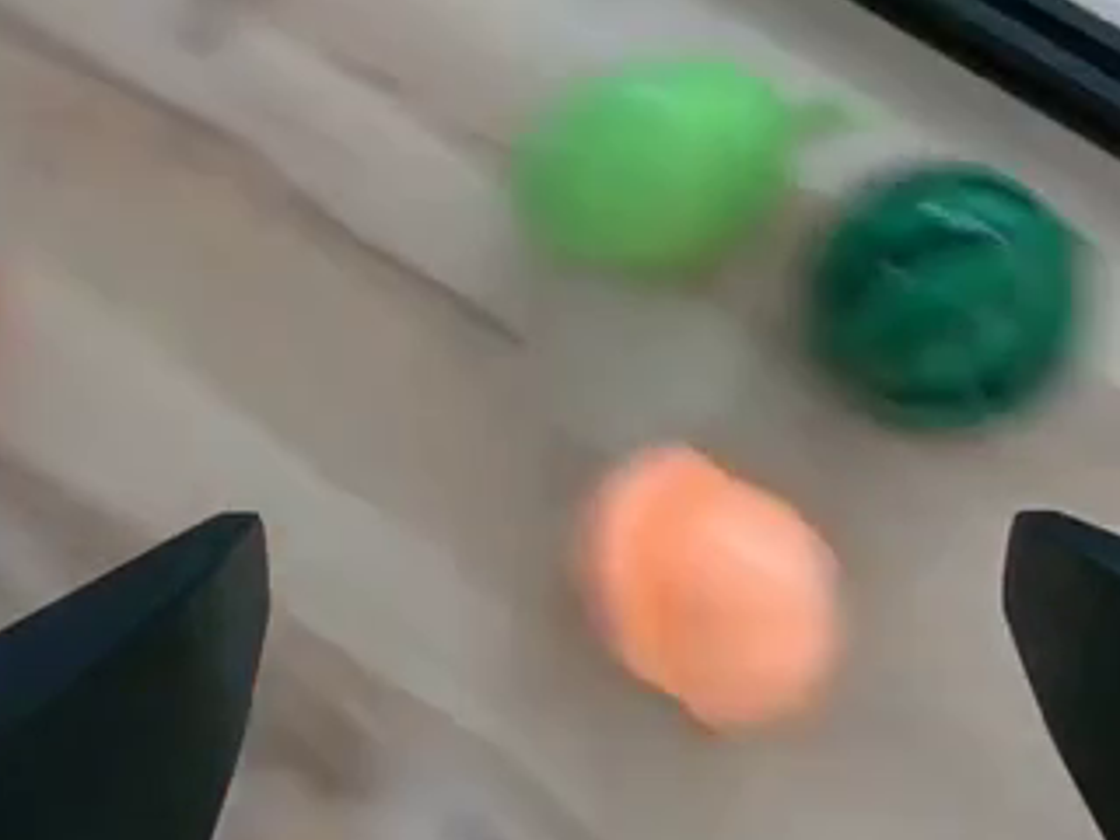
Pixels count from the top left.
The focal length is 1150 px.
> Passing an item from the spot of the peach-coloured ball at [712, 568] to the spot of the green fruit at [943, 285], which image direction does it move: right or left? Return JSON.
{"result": "right"}
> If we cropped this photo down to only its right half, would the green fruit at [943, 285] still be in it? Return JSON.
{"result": "yes"}
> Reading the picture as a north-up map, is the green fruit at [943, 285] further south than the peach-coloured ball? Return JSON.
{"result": "no"}
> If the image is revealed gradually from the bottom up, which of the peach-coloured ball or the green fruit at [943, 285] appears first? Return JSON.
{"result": "the peach-coloured ball"}
